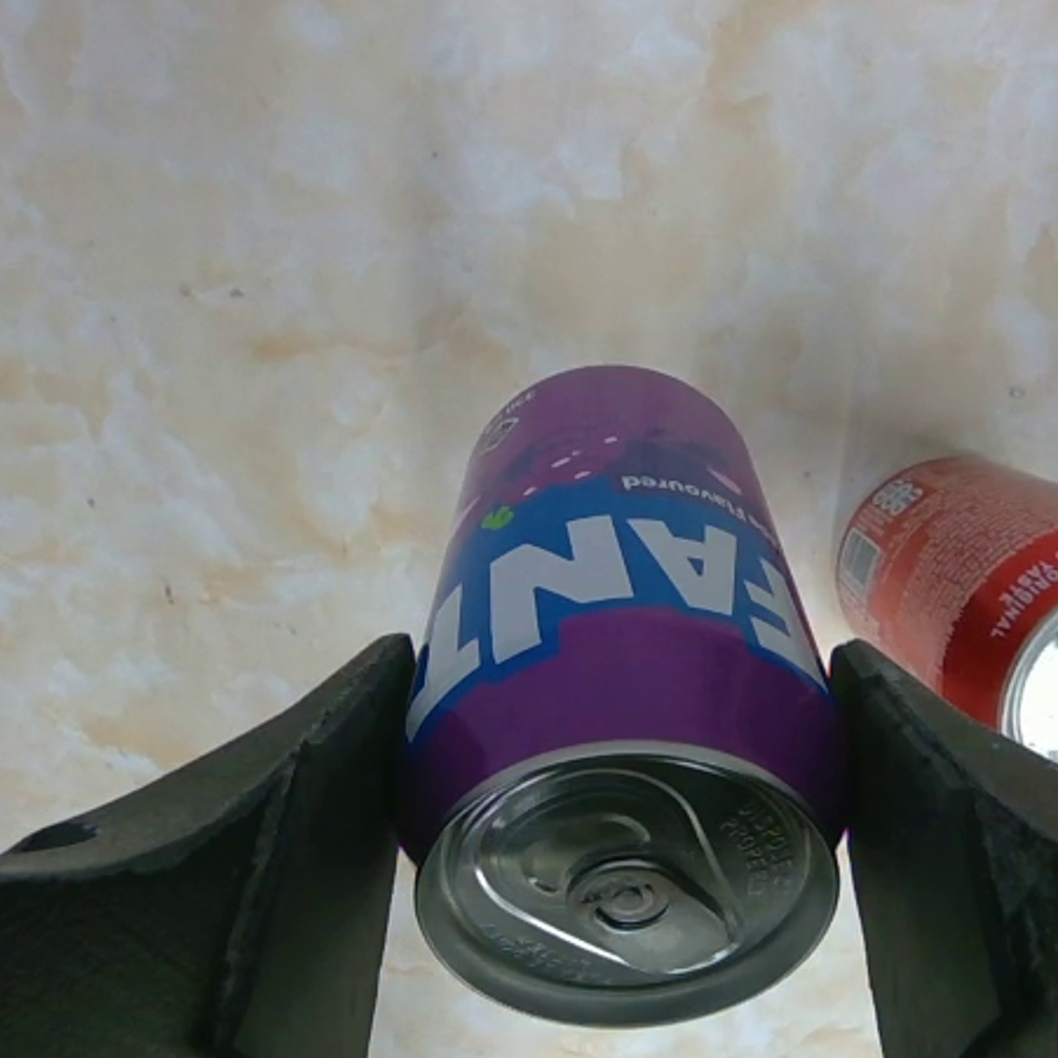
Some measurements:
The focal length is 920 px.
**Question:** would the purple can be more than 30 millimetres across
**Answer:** yes

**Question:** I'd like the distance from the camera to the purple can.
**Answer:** 106 millimetres

